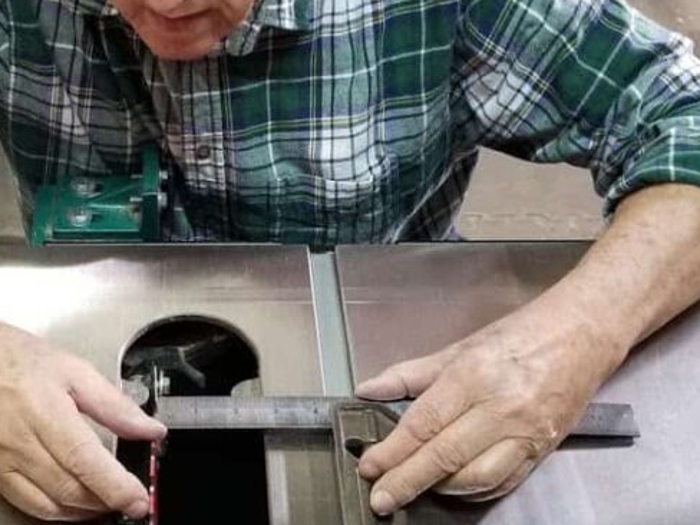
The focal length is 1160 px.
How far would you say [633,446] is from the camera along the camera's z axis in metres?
0.99

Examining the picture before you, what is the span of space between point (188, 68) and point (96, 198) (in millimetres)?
169

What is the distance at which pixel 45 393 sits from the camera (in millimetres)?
906

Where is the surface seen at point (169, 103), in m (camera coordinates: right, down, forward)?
(-0.19, -0.17, 1.21)

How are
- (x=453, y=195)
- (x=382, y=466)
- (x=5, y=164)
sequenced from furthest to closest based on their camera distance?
(x=5, y=164) → (x=453, y=195) → (x=382, y=466)

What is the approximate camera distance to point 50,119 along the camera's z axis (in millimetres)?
1243

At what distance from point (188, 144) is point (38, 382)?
395mm

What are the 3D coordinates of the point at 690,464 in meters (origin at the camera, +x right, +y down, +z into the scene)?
(0.27, 0.16, 0.98)

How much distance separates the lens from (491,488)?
92cm

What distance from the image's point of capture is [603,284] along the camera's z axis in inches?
41.6

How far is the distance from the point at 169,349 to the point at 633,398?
0.41 m

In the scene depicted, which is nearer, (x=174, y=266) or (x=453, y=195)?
(x=174, y=266)

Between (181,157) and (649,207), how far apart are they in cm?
48

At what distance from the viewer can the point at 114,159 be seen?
1.28 m

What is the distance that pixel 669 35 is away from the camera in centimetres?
122

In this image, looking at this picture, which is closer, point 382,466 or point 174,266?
point 382,466

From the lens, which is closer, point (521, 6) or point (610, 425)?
point (610, 425)

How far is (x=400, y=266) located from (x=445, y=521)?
28 centimetres

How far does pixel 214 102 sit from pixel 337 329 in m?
0.29

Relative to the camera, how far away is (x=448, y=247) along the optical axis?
45.2 inches

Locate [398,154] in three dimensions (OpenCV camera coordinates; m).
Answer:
(0.05, -0.12, 1.29)

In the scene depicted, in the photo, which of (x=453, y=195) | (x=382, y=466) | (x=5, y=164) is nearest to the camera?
(x=382, y=466)

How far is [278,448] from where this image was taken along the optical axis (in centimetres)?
95
